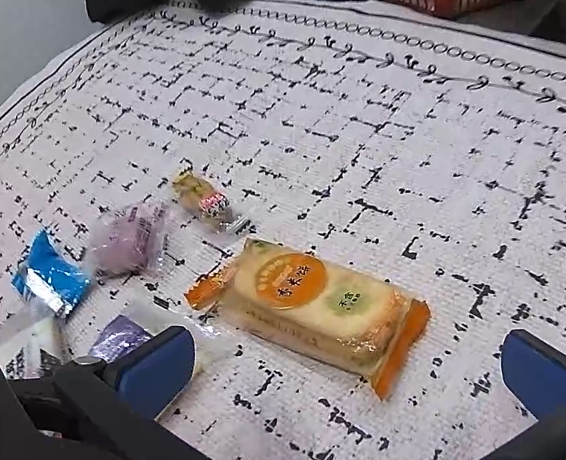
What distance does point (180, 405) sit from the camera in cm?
21.8

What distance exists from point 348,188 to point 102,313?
161mm

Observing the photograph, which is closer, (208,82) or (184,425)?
(184,425)

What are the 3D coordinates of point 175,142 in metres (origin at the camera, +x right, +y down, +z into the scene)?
(-0.081, -0.064, 0.361)

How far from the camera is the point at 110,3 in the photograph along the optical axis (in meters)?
0.54

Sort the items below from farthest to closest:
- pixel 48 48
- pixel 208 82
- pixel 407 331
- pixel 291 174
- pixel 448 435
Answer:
1. pixel 48 48
2. pixel 208 82
3. pixel 291 174
4. pixel 407 331
5. pixel 448 435

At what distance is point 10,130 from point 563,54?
53.1 cm

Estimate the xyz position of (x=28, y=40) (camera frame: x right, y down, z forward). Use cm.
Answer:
(-81.3, -57.2, 132.7)

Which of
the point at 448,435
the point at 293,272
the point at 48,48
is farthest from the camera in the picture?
the point at 48,48

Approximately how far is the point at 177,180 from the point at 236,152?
0.05 m

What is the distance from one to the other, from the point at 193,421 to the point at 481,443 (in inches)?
4.85

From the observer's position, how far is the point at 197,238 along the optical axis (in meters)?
0.29

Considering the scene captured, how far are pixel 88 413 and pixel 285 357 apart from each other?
15.2 centimetres

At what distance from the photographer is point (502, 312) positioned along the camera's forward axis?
0.662ft

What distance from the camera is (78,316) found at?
0.921ft

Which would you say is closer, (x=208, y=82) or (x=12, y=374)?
(x=12, y=374)

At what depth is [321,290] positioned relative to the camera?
210 mm

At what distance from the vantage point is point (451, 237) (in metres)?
0.24

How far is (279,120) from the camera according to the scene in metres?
0.34

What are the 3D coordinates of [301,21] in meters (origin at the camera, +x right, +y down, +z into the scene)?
(0.013, -0.189, 0.425)

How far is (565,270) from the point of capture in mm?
204

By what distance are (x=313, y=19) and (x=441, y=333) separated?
0.32m

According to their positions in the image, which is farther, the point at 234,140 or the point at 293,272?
the point at 234,140
